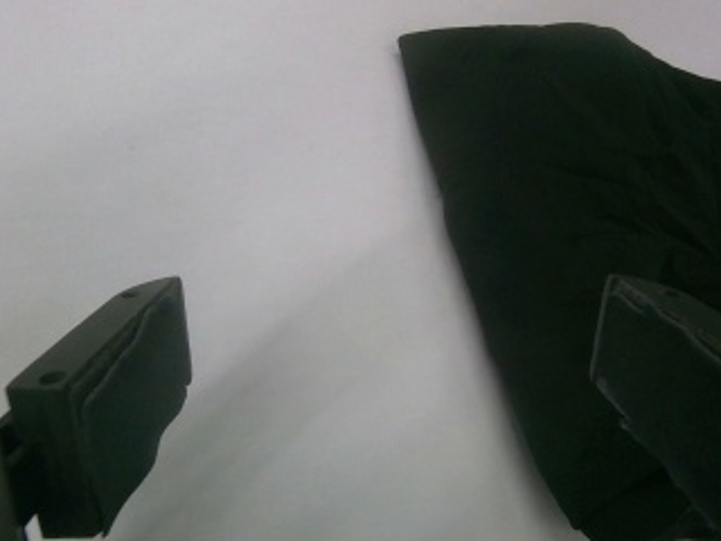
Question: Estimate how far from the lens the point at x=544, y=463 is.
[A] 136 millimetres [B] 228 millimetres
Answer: [A] 136 millimetres

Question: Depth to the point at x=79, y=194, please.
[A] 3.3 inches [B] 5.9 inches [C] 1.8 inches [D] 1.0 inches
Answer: [B] 5.9 inches

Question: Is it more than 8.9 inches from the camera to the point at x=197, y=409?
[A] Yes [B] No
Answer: [B] No

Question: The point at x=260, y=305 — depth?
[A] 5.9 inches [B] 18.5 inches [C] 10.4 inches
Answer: [A] 5.9 inches

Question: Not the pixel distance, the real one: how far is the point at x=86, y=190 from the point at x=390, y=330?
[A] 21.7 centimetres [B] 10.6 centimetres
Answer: [B] 10.6 centimetres

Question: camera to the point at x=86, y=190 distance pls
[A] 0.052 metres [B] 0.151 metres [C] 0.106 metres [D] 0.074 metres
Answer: [B] 0.151 metres

